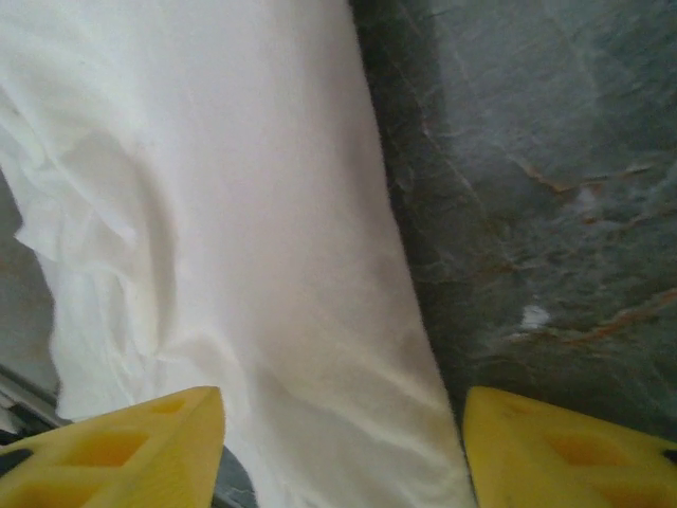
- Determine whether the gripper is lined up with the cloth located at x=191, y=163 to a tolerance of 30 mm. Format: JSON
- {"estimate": false}
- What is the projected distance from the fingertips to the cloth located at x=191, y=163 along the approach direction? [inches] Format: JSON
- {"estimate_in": 1.8}
